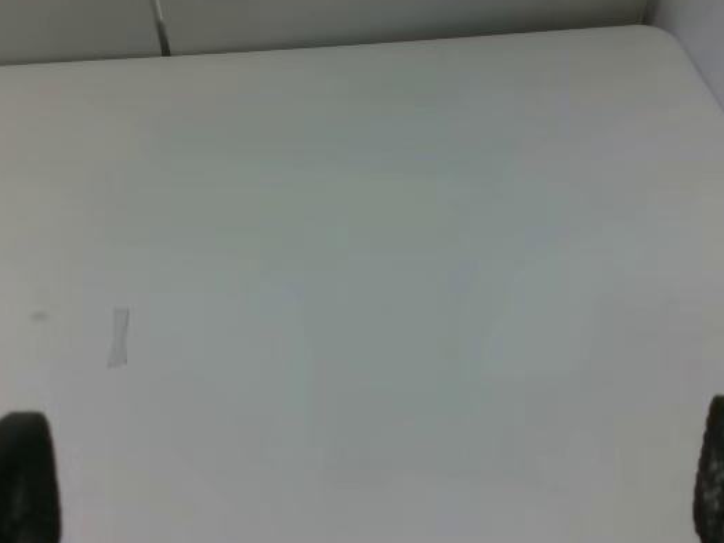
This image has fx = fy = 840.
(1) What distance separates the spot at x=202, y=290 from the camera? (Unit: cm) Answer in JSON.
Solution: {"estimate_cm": 49.7}
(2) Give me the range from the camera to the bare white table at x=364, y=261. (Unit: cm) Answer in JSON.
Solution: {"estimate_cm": 51.3}
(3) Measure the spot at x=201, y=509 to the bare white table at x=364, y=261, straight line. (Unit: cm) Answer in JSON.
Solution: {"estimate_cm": 17.9}
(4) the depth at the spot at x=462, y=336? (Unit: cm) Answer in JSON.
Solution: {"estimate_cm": 47.5}
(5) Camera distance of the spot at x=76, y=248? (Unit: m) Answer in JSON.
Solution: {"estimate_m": 0.520}
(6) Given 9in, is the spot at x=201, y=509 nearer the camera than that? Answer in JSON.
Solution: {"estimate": false}
